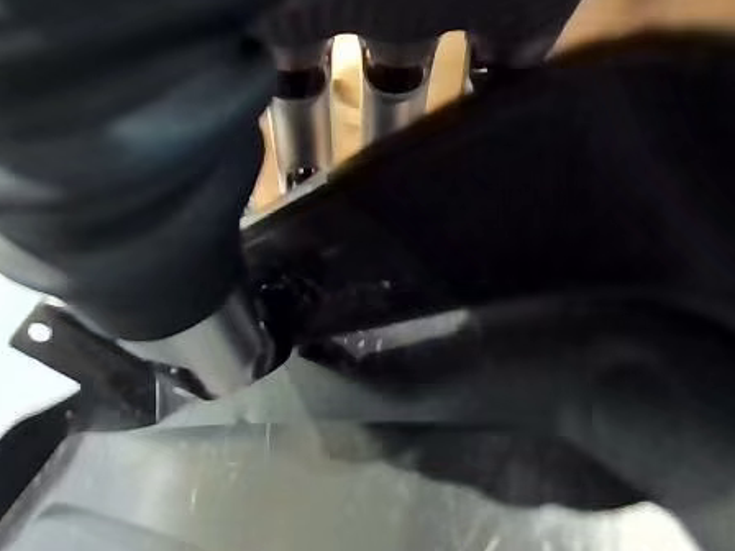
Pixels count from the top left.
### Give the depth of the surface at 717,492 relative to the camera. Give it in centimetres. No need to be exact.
The camera is 10 centimetres from the surface at 717,492.

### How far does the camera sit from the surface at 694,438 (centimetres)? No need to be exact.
I'd estimate 10 centimetres.

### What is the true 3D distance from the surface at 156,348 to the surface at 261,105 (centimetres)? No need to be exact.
The distance is about 5 centimetres.

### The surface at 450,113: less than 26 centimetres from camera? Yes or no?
yes

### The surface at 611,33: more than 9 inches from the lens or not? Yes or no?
no

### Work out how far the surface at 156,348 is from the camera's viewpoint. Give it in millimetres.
Roughly 86 millimetres.

